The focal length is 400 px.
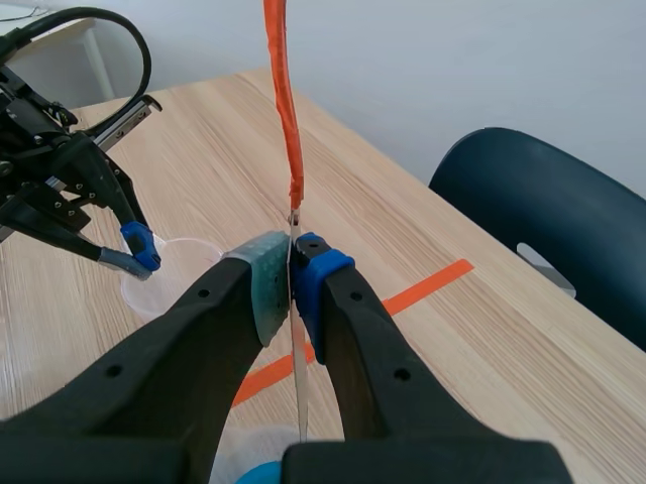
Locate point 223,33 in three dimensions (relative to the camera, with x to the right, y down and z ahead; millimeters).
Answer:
(-302, -589, 1117)

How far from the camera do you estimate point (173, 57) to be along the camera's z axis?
1.219 m

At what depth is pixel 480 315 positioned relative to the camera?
438mm

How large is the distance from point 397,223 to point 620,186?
282mm

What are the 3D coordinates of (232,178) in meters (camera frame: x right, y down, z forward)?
(-0.149, -0.094, 0.608)

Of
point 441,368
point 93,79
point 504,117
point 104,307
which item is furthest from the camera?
point 93,79

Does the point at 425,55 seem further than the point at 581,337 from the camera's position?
Yes

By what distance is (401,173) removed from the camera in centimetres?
62.4

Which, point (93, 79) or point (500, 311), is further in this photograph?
point (93, 79)

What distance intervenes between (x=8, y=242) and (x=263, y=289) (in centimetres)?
56.1

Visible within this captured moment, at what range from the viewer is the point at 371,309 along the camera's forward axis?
3.34 inches

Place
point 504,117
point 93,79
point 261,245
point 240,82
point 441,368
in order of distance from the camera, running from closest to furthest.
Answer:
1. point 261,245
2. point 441,368
3. point 240,82
4. point 504,117
5. point 93,79

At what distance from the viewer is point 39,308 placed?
434 millimetres

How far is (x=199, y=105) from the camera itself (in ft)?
2.538

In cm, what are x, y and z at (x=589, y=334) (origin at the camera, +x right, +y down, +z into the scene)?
(28.1, 10.2, 42.2)

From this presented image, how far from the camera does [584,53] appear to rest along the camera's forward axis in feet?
2.572

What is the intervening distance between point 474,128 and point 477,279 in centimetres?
67.9

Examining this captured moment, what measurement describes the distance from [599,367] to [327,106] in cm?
98.2

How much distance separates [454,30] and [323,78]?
0.375 meters

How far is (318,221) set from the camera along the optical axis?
54.3 centimetres

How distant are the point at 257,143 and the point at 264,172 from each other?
0.086m

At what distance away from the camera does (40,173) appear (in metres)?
0.251
